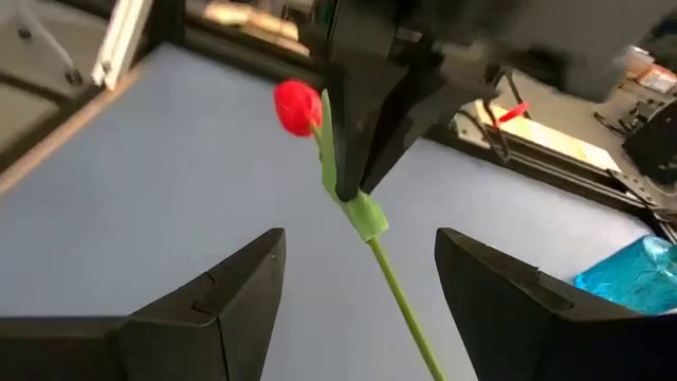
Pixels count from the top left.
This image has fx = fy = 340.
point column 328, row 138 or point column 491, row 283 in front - Point column 491, row 283
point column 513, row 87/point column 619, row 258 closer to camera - Point column 619, row 258
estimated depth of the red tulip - 17 centimetres
